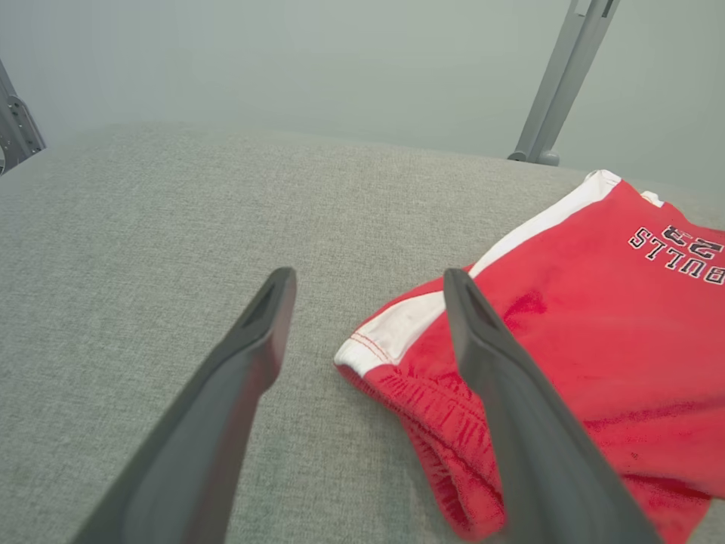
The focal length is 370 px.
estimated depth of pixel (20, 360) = 18 cm.
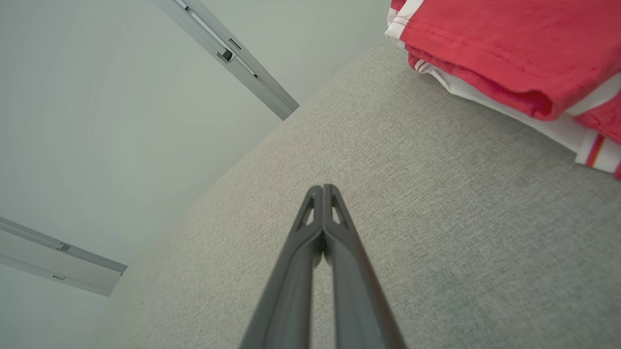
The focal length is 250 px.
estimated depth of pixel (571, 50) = 11 cm.
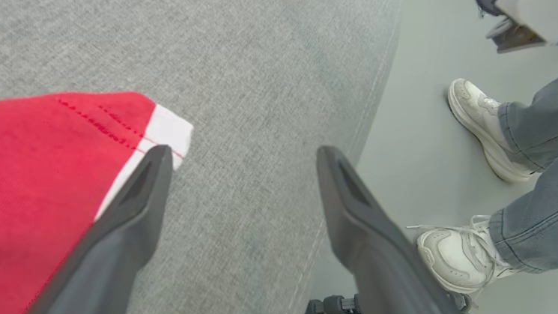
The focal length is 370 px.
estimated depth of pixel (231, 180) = 16 cm.
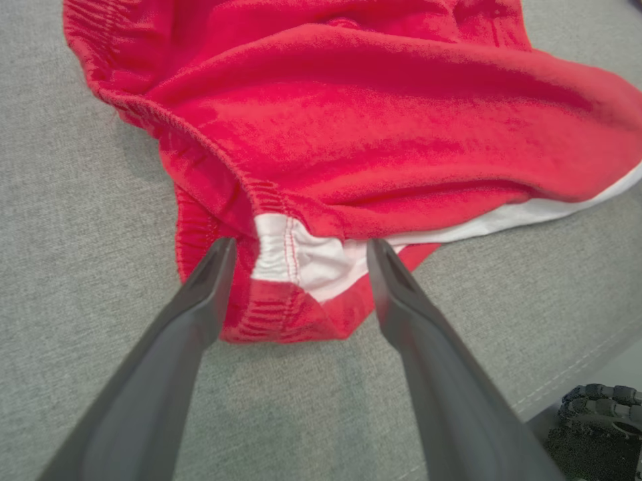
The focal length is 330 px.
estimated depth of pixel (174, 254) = 14 cm.
